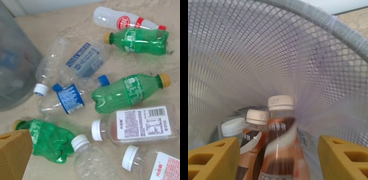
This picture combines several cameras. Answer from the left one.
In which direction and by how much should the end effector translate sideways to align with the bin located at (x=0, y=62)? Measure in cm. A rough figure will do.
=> 23 centimetres to the left
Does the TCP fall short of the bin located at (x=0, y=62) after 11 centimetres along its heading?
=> yes
